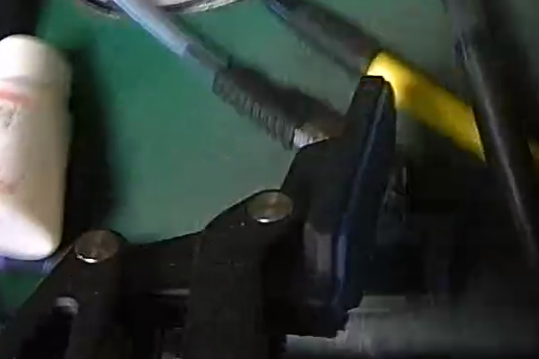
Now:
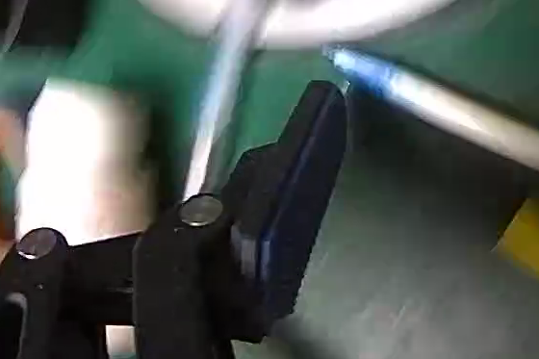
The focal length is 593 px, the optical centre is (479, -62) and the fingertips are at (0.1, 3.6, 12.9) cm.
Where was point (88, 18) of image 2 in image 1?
[35, 21]
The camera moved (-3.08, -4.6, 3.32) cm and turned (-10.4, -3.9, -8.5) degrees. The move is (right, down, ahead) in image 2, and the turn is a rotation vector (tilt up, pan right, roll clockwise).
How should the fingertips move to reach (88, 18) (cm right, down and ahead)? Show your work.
In image 1: (35, 21)
Lens distortion: large, but it mostly cancels out here
With the camera's turn undone = (35, 21) rotated by (10.4, 3.9, 8.5) degrees = (95, -149)
Parallax in y = -149 - 18 = -167 px
Pixels from centre = -149 - (-62) = -87 px
Depth = (focal length × move down - pixels from centre × move ahead) / parallax = (593 × (-4.6) - (-87) × 3.32) / (-167) = (-2727.8 - (-288.84)) / (-167) = -2438.96 / (-167) = 14.6 cm
Right of the camera ≈ -11.5 cm
Down from the camera ≈ 2.4 cm
Offset = (right, down, depth) - fingertips = (-11.5, 2.4, 14.6) - (0.1, 3.6, 12.9) = (-11.6, -1.2, 1.7) cm
Between the fingers? no
